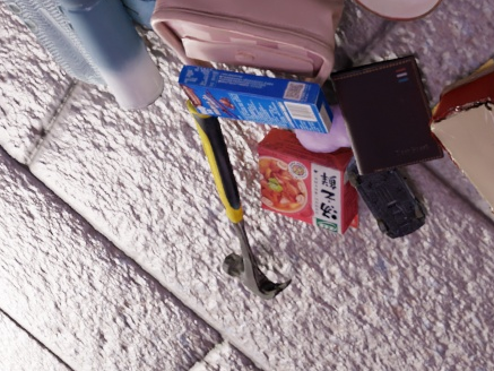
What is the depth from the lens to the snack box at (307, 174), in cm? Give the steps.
Edge pixels: (268, 130), (356, 226)
Real size across the line of sight ~ 15.7 cm
Apparent size = sqrt((356 - 268)**2 + (226 - 130)**2) = 130 px
Focal length ~ 1040 px
Distance = focal length * real size / apparent size = 1040 * 15.7 / 130 = 125.6 cm
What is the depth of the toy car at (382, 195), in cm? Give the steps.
Edge pixels: (355, 161), (402, 236)
Real size across the line of sight ~ 10.1 cm
Apparent size = sqrt((402 - 355)**2 + (236 - 161)**2) = 89 px
Distance = focal length * real size / apparent size = 1040 * 10.1 / 89 = 118.0 cm
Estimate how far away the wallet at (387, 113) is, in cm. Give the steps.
Edge pixels: (372, 63), (401, 167)
Real size across the line of sight ~ 11.6 cm
Apparent size = sqrt((401 - 372)**2 + (167 - 63)**2) = 108 px
Distance = focal length * real size / apparent size = 1040 * 11.6 / 108 = 111.7 cm
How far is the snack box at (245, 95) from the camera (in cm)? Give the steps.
Edge pixels: (179, 84), (329, 105)
Real size across the line of sight ~ 16.5 cm
Apparent size = sqrt((329 - 179)**2 + (105 - 84)**2) = 151 px
Distance = focal length * real size / apparent size = 1040 * 16.5 / 151 = 113.6 cm
